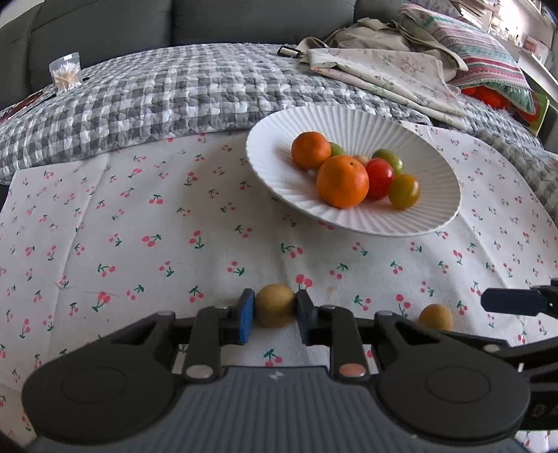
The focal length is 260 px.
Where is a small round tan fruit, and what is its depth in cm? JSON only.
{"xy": [274, 299], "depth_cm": 14.0}
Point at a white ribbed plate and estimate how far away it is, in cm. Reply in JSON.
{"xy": [361, 132], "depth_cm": 29.0}
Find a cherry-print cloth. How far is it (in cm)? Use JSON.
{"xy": [111, 239], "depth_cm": 19.9}
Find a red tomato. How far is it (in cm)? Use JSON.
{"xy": [380, 172], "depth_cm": 21.8}
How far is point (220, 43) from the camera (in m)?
0.61
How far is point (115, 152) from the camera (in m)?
0.28
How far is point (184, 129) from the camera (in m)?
0.29
